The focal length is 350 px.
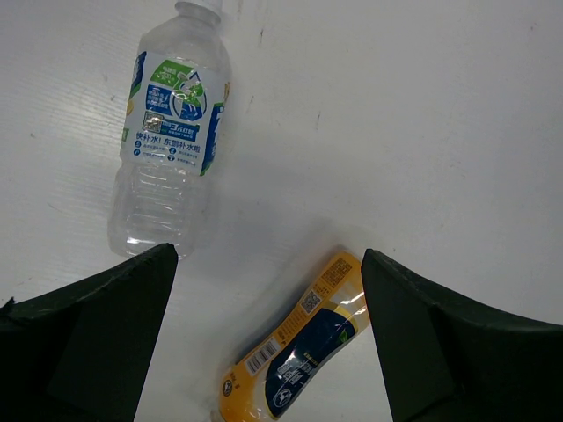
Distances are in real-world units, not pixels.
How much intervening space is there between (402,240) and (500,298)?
17.1 cm

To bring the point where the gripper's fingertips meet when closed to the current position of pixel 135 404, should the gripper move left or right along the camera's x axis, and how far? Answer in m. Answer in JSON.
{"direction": "left", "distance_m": 0.042}

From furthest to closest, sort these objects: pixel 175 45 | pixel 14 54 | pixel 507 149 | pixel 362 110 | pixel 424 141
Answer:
pixel 507 149 → pixel 424 141 → pixel 362 110 → pixel 14 54 → pixel 175 45

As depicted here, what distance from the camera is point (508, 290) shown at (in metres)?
0.42

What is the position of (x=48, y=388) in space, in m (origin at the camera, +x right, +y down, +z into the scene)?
(-0.048, 0.036, 0.070)

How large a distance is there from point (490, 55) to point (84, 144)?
0.40 m

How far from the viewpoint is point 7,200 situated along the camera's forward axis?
0.859ft

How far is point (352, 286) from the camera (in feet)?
0.98

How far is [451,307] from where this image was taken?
0.08 m

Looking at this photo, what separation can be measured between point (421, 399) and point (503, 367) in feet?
0.12

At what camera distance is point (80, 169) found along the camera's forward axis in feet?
0.89

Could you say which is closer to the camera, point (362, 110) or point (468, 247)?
point (362, 110)

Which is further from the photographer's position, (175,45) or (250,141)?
(250,141)

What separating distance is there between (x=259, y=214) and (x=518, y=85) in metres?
0.31

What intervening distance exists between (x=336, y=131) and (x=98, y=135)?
204 mm

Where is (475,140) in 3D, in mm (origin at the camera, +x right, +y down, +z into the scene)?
(208, -80, 368)

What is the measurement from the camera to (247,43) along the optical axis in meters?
0.29

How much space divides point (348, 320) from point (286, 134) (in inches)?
6.81

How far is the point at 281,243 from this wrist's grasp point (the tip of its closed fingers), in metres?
0.18

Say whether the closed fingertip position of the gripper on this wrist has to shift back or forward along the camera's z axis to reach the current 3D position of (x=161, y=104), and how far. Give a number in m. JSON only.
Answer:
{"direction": "forward", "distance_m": 0.072}

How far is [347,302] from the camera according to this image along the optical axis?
29.8 cm

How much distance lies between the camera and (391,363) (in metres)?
0.11

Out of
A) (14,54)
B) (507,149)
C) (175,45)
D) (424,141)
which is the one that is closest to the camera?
(175,45)

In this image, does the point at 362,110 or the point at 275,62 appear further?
the point at 362,110

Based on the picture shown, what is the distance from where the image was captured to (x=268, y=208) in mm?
320

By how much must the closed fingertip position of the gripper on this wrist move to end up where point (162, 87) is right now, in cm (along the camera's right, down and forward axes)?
(-7.0, -9.8, 7.0)

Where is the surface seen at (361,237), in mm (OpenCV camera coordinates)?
(82, 24, 353)
